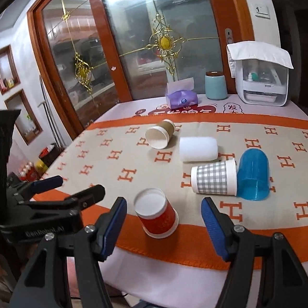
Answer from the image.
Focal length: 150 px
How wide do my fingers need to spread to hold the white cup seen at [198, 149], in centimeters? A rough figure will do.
approx. 6 cm
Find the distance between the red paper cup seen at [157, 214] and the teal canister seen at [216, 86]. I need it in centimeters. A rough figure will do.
approx. 64 cm
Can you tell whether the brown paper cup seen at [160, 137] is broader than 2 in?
yes
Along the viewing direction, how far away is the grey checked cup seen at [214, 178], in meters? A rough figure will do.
approx. 0.25 m
